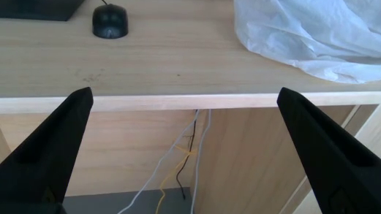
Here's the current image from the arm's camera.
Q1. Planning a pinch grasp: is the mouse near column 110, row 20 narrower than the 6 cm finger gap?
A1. yep

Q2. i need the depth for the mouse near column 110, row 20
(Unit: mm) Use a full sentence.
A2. The camera sees the mouse near column 110, row 20 at a depth of 326 mm.

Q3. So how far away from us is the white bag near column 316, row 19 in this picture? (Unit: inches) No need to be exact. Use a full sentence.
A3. Measured from the camera, the white bag near column 316, row 19 is 10 in away.

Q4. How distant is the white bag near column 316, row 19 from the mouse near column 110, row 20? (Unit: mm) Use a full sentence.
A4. A string stretched from the mouse near column 110, row 20 to the white bag near column 316, row 19 would measure 253 mm.

